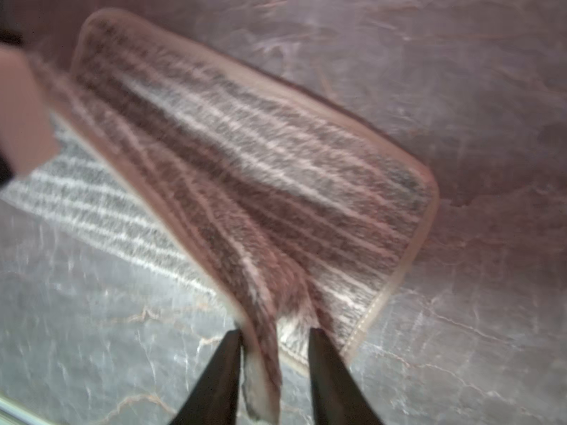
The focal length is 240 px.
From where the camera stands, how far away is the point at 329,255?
6.06 inches

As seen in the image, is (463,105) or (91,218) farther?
(91,218)

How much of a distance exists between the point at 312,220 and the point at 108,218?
148 mm

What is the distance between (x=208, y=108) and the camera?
151mm

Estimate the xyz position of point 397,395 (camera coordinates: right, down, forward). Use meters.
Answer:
(0.073, 0.111, 0.160)

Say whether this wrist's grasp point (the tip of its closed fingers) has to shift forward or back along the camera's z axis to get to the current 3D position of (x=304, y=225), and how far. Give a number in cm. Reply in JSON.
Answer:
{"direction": "forward", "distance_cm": 5.8}

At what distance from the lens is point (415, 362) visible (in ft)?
0.511

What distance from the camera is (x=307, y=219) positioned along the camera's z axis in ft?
0.501

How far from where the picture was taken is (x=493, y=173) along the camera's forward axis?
0.453ft

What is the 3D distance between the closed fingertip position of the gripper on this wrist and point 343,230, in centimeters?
7.9

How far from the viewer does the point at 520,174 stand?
0.137 meters

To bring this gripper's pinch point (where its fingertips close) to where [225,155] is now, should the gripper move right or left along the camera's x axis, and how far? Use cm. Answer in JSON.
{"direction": "left", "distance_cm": 3.4}

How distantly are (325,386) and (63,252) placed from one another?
21.3 cm

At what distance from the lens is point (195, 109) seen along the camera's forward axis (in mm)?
152

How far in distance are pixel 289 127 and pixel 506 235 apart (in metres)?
0.136

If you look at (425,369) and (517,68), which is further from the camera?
(425,369)

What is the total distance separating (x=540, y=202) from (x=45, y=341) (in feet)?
1.183

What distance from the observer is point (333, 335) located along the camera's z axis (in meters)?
0.160

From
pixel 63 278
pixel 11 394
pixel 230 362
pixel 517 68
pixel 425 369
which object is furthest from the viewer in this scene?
pixel 11 394

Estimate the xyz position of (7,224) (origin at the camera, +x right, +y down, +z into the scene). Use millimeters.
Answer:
(-225, 9, 182)

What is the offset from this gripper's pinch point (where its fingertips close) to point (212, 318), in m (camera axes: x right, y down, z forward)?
(-0.047, 0.021, 0.074)

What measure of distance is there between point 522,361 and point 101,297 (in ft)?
0.931

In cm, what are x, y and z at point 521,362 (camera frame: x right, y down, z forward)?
(13.9, 8.2, 14.8)

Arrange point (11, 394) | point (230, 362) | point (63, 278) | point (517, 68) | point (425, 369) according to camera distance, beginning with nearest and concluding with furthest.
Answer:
point (230, 362)
point (517, 68)
point (425, 369)
point (63, 278)
point (11, 394)

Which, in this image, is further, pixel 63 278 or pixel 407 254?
pixel 63 278

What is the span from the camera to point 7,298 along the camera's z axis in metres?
0.191

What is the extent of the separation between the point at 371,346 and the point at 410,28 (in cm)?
17.7
